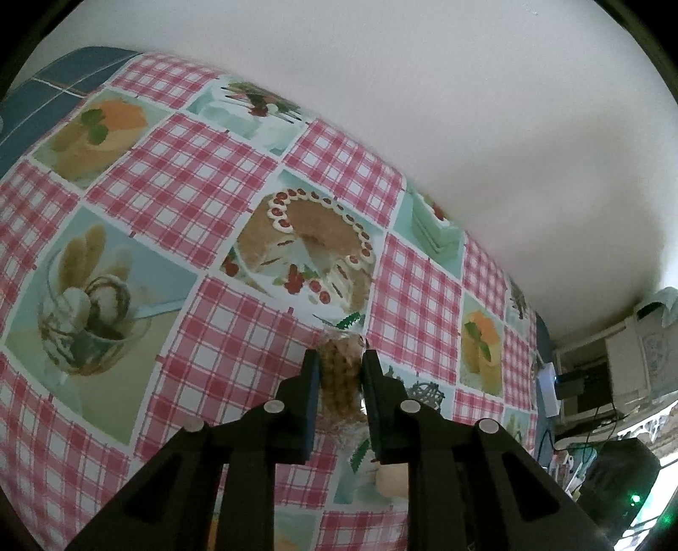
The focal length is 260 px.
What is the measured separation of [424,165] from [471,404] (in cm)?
29.5

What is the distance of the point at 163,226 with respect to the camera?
0.143 meters

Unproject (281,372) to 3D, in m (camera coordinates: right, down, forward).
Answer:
(-0.035, 0.051, 0.155)

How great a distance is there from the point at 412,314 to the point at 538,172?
28.4cm

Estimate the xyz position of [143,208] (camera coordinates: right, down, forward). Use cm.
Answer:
(-13.6, -5.8, 13.8)

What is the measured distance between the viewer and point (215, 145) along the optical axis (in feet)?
0.602

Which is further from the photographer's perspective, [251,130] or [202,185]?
[251,130]

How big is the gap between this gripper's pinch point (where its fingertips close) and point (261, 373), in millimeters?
51

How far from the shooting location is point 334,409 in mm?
115

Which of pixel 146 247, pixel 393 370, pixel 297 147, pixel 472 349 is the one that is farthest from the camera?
pixel 472 349

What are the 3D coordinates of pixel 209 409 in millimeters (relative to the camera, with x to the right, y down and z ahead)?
(-72, 66, 123)

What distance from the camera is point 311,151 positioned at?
0.747 feet

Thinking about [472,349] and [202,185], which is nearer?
[202,185]

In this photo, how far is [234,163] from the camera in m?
0.188

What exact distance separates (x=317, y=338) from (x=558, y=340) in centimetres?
75.0

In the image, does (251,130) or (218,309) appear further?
(251,130)

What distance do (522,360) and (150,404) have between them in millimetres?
487

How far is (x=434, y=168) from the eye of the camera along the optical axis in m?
0.299

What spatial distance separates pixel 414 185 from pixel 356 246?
141mm

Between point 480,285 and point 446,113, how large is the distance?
0.229 m

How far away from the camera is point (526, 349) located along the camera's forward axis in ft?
1.218

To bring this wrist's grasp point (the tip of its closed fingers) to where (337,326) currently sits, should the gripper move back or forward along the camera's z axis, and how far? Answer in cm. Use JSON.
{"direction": "forward", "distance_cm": 5.8}

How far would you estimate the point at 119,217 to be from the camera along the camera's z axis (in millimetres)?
126

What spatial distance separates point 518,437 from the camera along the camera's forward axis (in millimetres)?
279

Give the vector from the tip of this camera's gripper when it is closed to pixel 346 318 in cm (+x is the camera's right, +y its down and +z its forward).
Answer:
(0.7, -1.5, 6.5)

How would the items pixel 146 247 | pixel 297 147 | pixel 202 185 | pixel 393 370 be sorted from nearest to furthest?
pixel 146 247 < pixel 202 185 < pixel 393 370 < pixel 297 147

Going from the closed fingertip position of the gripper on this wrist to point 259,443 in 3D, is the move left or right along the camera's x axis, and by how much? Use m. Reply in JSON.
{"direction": "left", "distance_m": 0.020}
